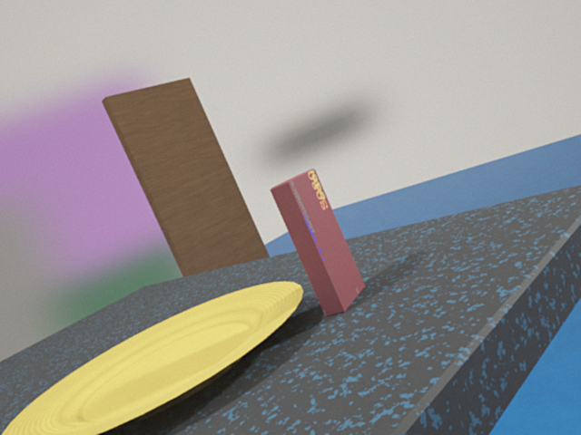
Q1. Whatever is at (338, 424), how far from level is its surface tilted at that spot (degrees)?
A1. Around 0 deg.

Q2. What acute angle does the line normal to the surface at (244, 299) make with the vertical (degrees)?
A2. Around 11 deg.

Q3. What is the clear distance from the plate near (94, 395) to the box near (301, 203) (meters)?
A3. Around 0.008 m.

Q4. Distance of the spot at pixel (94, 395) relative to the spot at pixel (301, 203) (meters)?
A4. Around 0.170 m.

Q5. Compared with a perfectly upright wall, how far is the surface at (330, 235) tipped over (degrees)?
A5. Around 0 deg.

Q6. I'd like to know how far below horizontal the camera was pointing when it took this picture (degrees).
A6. Around 5 deg.

